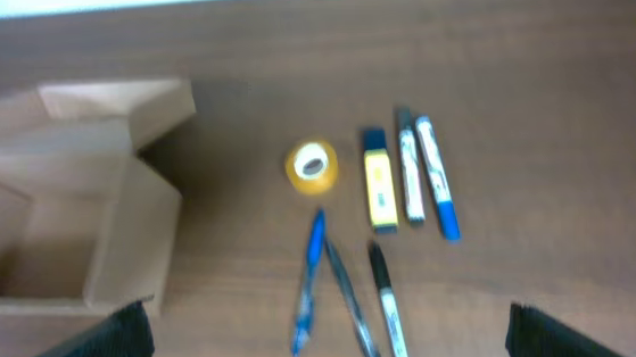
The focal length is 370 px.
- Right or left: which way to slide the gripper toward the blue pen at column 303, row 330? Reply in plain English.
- The lateral correction needed for the blue pen at column 303, row 330 is to the left.
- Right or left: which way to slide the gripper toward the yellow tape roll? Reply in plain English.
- The lateral correction needed for the yellow tape roll is to the left.
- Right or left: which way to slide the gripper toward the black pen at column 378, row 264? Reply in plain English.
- The lateral correction needed for the black pen at column 378, row 264 is to the right.
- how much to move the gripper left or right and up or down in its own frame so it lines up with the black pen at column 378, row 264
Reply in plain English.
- The alignment correction needed for the black pen at column 378, row 264 in the gripper frame is 4.2 cm right and 14.3 cm down.
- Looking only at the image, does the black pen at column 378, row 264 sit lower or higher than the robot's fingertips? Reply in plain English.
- In the image, the black pen at column 378, row 264 appears higher than the robot's fingertips.
